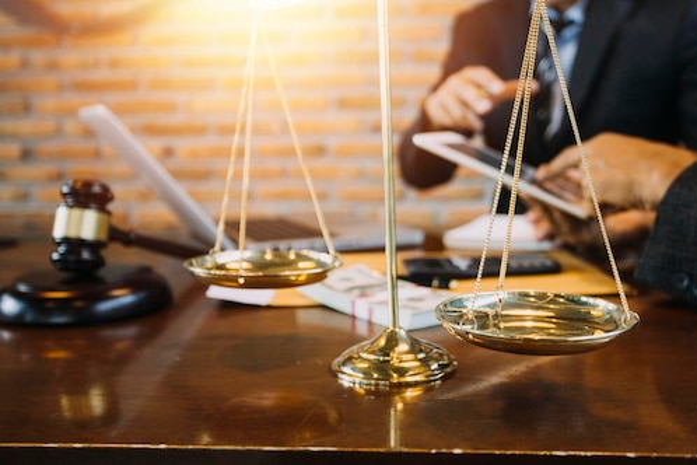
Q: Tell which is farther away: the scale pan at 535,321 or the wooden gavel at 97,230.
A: the wooden gavel
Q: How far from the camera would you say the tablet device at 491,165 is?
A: ~112.4 cm
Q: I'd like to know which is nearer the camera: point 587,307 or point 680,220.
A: point 587,307
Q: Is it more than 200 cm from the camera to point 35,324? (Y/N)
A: N
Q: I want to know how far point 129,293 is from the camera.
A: ~90.7 cm
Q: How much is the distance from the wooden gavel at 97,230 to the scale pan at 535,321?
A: ~39.1 cm
